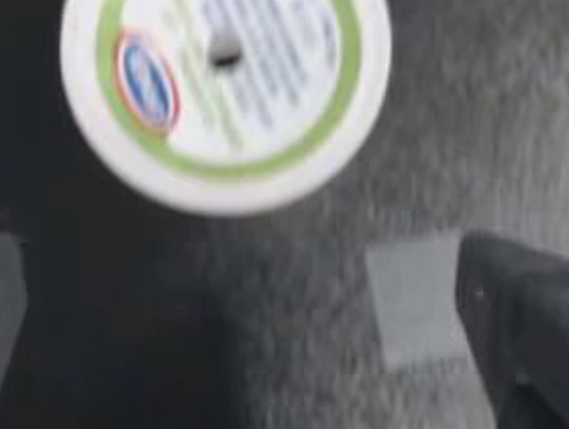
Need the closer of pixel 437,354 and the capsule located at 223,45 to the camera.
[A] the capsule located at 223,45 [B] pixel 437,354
[A]

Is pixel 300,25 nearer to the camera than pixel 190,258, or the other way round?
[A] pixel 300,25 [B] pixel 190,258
[A]

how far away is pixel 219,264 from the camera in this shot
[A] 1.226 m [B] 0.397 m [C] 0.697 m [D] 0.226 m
[D]

